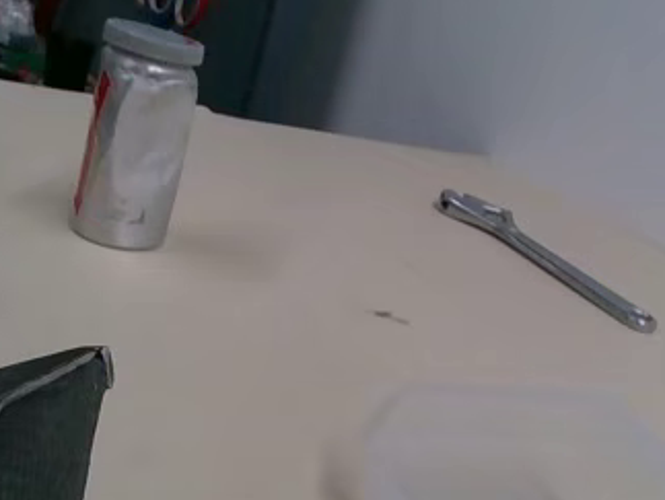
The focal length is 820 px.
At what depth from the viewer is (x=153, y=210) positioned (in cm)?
43.3

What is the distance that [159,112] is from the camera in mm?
418

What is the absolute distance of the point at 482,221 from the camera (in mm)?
658

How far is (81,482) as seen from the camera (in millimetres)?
92

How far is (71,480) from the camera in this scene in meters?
0.088

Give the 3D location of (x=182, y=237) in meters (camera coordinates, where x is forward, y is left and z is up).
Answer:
(0.473, 0.086, 0.007)

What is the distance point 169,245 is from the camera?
18.05 inches

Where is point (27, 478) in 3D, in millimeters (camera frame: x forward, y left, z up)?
(75, 29, -21)

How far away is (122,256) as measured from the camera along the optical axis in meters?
0.430

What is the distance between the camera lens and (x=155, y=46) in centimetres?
40.5

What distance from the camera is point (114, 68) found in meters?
0.412
